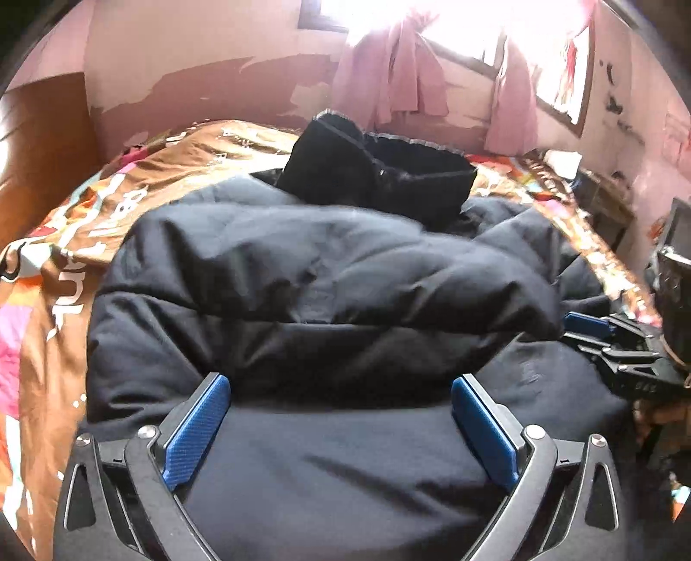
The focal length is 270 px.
Let me know the depth of the point at (440, 84).

778 millimetres.

Has the point at (484, 351) got more than 200 millimetres of space between it and the camera? Return a boolean.

False

For this image, determine the depth of the point at (400, 496).

68 millimetres.

